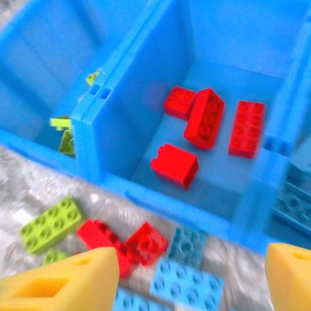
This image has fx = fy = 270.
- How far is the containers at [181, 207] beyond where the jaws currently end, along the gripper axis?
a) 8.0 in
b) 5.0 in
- b
